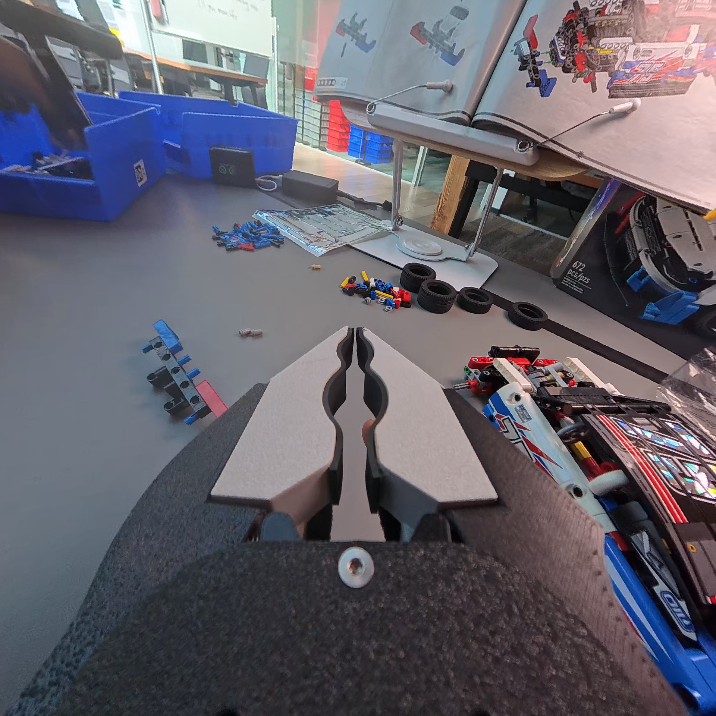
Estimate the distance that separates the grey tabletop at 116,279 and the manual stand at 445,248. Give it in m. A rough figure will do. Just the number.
0.45
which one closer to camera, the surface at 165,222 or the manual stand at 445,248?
surface at 165,222
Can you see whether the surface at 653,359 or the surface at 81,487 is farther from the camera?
surface at 653,359
